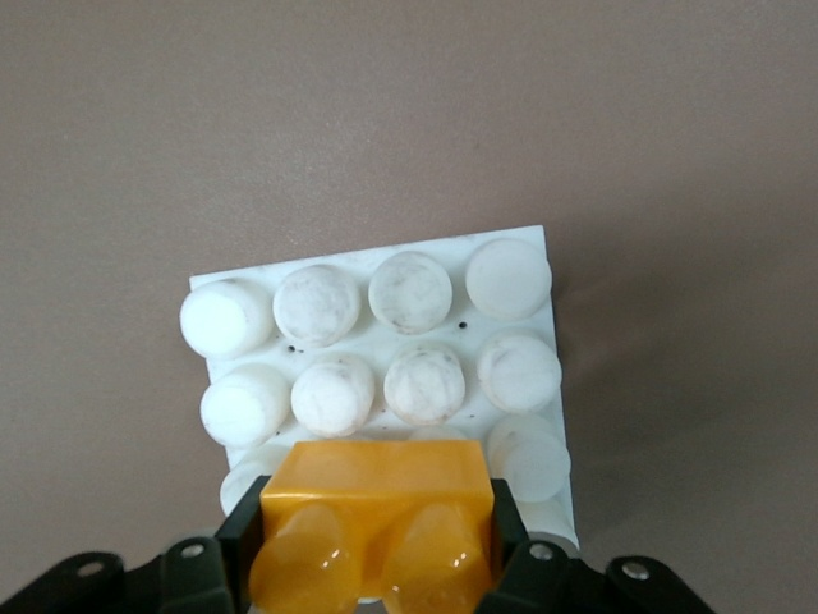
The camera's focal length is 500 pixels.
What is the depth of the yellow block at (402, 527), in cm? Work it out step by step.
Real span ~ 6.0 cm
Edges: (265, 527), (488, 527)
Span in pixels = 488 - 265 = 223 px
Depth = focal length * real span / span in pixels = 500 * 6.0 / 223 = 13.5 cm
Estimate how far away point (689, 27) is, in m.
0.17
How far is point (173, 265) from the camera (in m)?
0.18
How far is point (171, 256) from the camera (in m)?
0.18
